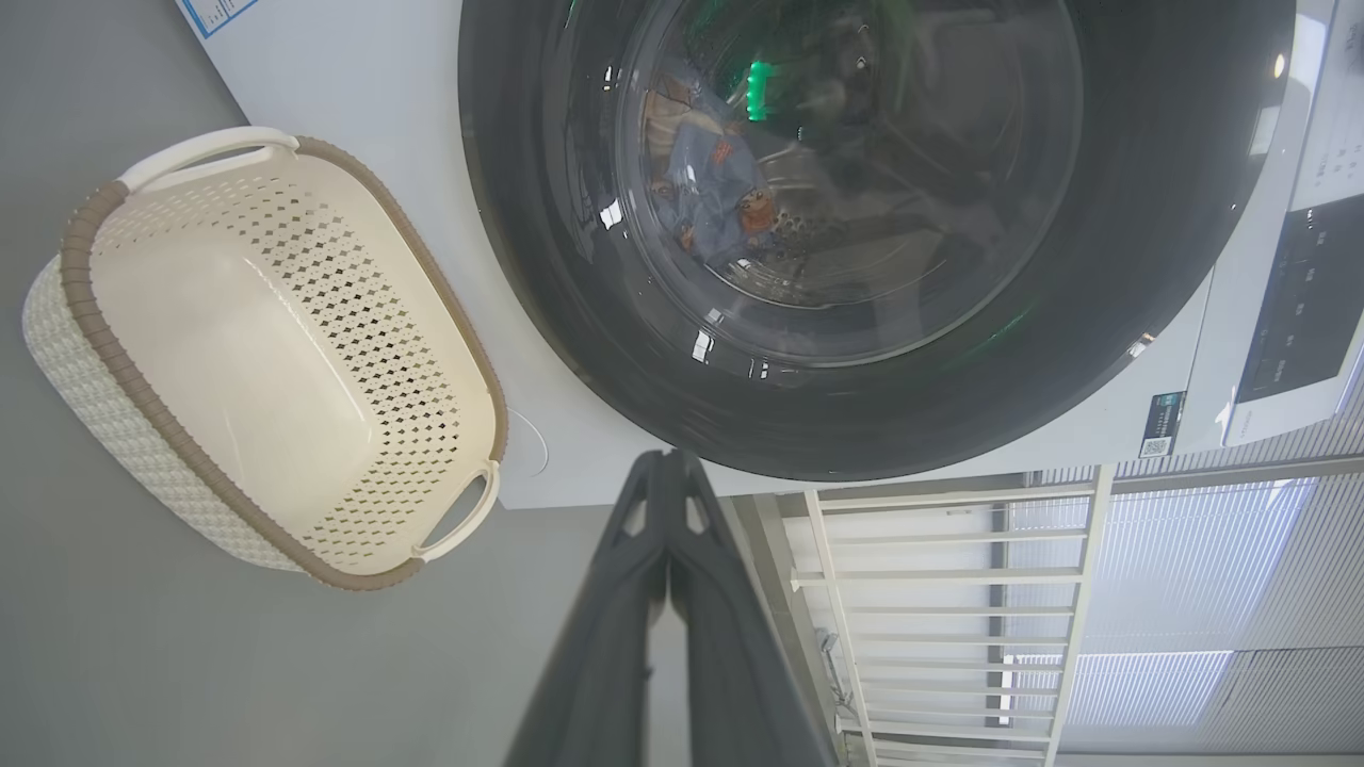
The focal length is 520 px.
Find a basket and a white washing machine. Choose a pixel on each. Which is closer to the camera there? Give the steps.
Basket: at (253, 344), depth ≈ 41.2 cm
White washing machine: at (1105, 230), depth ≈ 30.3 cm
Depths: 30.3 < 41.2
Closer: white washing machine
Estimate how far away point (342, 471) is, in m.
0.465
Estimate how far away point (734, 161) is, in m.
0.441
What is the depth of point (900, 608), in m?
1.699
